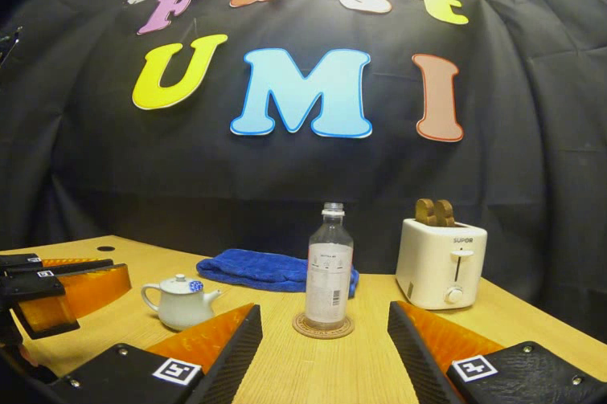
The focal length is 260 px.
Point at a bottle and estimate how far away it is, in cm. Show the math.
Position in the image: (329, 271)
Edge pixels: (308, 265), (350, 267)
Size in pixels = sqrt((350 - 308)**2 + (267 - 265)**2) = 42 px
True size ~ 5.4 cm
Depth = focal length * true size / size in pixels = 260 * 5.4 / 42 = 33.4 cm
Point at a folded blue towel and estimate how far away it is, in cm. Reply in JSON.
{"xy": [260, 267], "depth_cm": 48.8}
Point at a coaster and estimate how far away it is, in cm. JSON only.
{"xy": [324, 327], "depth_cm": 31.2}
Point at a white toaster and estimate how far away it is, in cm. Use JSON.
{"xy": [441, 263], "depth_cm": 35.4}
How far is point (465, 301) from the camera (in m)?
0.344
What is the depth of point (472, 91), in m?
0.612
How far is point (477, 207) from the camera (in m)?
0.602
